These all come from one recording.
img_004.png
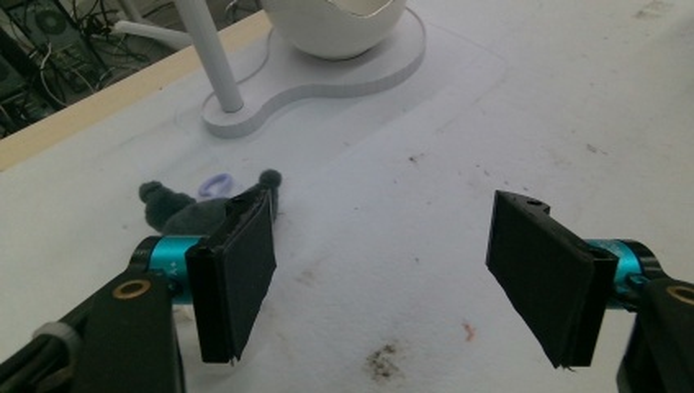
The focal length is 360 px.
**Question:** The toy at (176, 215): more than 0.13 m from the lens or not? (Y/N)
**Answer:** Y

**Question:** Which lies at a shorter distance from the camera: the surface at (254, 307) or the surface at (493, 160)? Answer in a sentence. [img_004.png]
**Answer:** The surface at (254, 307) is closest.

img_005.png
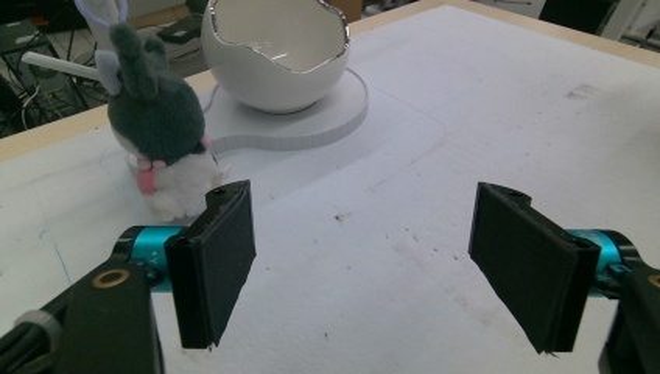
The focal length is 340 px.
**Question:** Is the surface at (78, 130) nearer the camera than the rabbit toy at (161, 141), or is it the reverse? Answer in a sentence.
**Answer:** The rabbit toy at (161, 141) is closer to the camera.

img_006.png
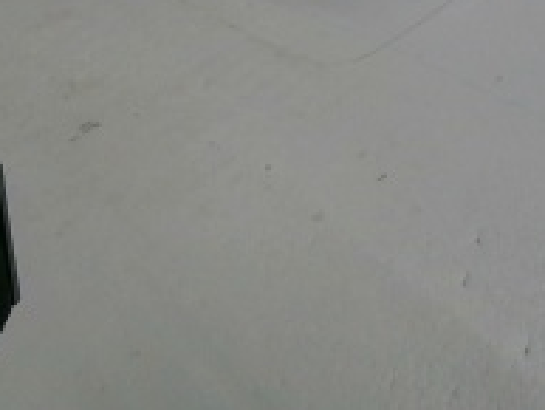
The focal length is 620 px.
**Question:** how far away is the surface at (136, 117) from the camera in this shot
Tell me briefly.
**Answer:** 0.265 m from the camera.

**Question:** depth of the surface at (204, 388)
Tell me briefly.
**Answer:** 0.180 m from the camera.

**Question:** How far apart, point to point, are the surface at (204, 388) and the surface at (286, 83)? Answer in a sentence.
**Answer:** I'd say 0.151 m.

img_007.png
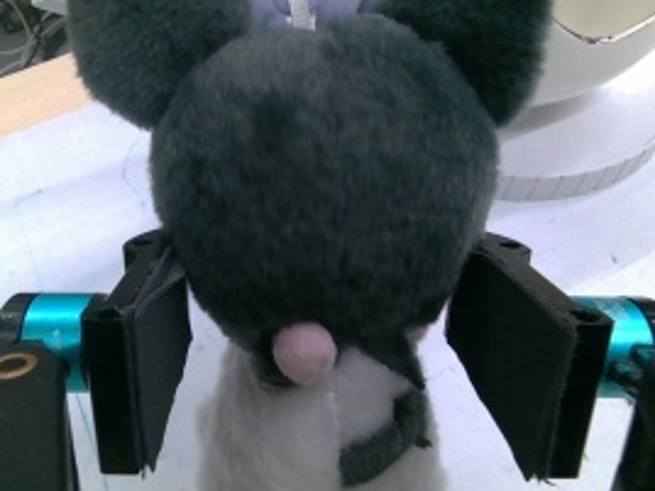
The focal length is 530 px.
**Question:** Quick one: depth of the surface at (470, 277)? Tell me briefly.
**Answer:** 0.101 m, roughly.

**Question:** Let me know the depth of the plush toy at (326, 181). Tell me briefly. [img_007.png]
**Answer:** Close to 0.080 m.

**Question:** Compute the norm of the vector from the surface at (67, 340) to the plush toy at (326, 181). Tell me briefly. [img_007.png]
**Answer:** Around 0.045 m.

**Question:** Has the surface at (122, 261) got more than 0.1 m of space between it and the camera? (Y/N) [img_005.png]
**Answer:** N

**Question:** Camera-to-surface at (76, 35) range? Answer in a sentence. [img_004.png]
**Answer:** The depth is 1.257 m.

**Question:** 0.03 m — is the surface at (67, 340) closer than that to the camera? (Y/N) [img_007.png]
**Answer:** N

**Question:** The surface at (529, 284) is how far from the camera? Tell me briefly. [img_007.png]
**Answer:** Somewhere near 0.087 m.

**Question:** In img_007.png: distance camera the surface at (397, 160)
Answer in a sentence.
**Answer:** The camera is 0.078 m from the surface at (397, 160).

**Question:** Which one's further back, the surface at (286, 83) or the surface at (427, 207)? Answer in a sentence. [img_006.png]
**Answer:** That would be the surface at (286, 83).

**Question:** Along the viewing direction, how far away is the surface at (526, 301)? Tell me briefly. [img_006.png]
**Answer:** Maybe 0.200 m.

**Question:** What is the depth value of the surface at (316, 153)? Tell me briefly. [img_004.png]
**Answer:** Estimated at 0.300 m.

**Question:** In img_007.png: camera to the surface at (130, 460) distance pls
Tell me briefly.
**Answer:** Roughly 0.076 m from the viewpoint.

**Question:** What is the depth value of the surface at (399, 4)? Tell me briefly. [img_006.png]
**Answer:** 0.328 m.

